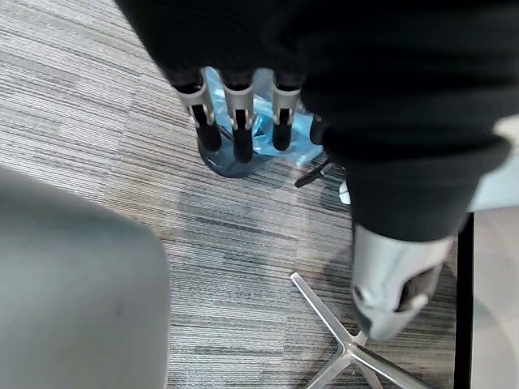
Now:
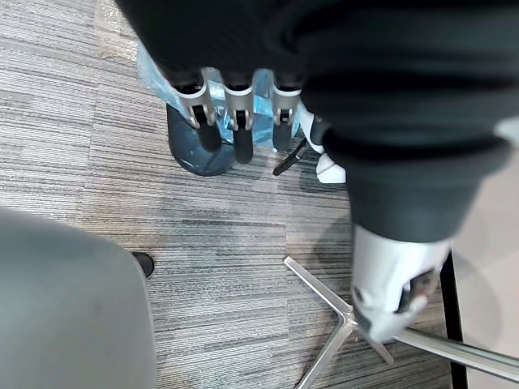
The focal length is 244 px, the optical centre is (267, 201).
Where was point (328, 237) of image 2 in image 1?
[341, 260]
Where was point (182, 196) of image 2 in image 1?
[200, 193]
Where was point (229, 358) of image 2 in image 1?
[218, 365]
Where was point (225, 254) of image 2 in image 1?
[232, 259]
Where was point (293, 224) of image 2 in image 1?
[306, 239]
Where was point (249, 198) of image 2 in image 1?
[266, 206]
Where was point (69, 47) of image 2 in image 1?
[120, 35]
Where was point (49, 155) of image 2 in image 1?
[84, 135]
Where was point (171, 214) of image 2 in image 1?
[187, 209]
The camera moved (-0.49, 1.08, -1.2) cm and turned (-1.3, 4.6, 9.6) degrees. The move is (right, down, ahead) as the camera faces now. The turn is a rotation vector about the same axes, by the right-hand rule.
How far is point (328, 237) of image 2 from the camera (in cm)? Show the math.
Same point in image 1: (341, 260)
Lens distortion: small
Without the rotation = (341, 260) rotated by (1.3, -4.6, -9.6) degrees = (328, 242)
Disparity in y = 242 - 237 = 5 px, too small to triangulate
Estimated depth ~ 71.2 cm
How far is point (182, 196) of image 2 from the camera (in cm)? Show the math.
Same point in image 1: (200, 193)
Lens distortion: small
Without the rotation = (200, 193) rotated by (1.3, -4.6, -9.6) degrees = (178, 200)
Disparity in x = 178 - 182 = -4 px, too small to triangulate
Estimated depth ~ 56.3 cm
